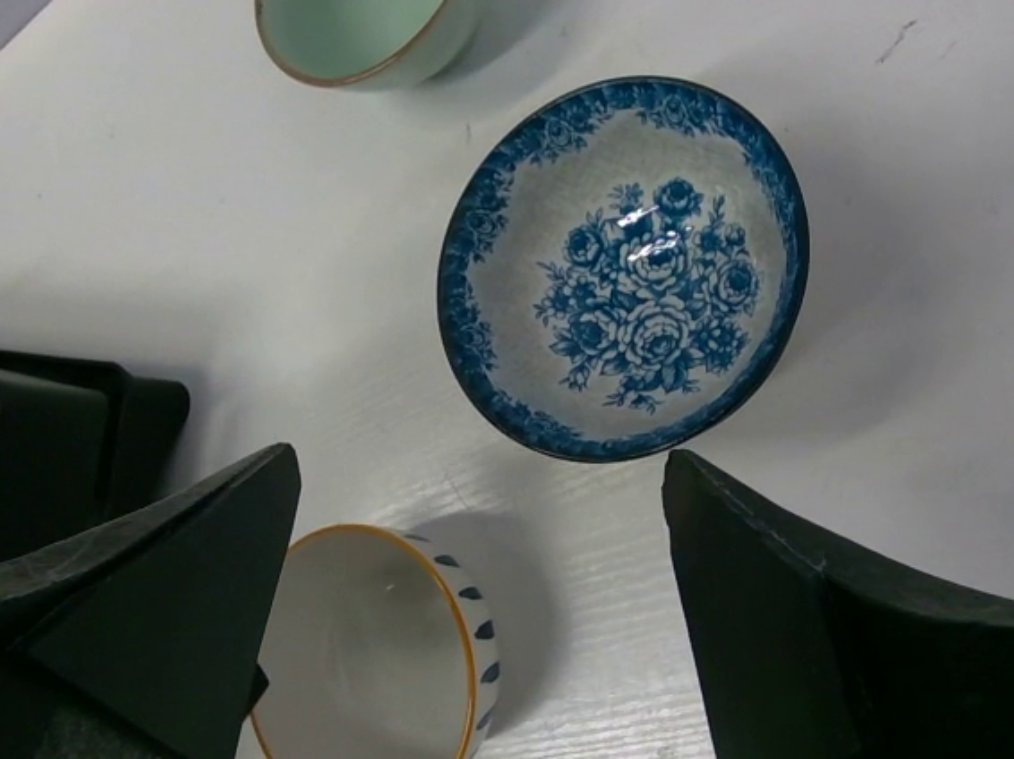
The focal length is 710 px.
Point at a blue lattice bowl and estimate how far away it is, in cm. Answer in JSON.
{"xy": [624, 262], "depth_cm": 25.9}
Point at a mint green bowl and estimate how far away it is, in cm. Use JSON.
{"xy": [373, 20], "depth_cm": 34.2}
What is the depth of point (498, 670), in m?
0.278
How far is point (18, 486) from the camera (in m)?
0.312
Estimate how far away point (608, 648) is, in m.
0.281
